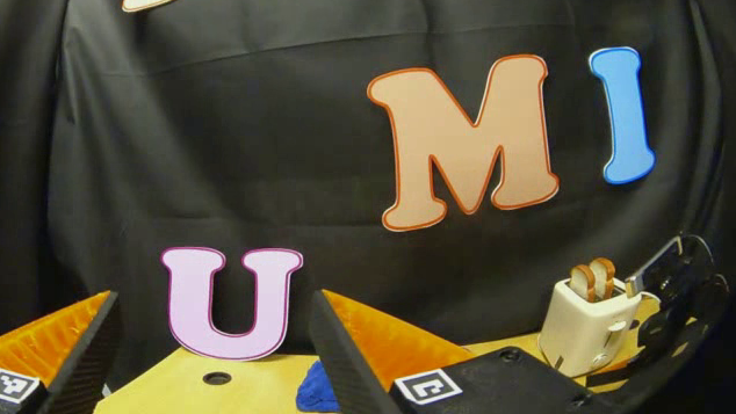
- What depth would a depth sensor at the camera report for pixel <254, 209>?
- 0.656 m
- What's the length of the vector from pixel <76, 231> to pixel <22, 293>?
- 0.205 m
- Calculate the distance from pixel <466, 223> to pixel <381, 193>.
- 0.176 m
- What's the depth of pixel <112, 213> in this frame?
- 0.635 m
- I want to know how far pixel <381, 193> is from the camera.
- 0.665 m
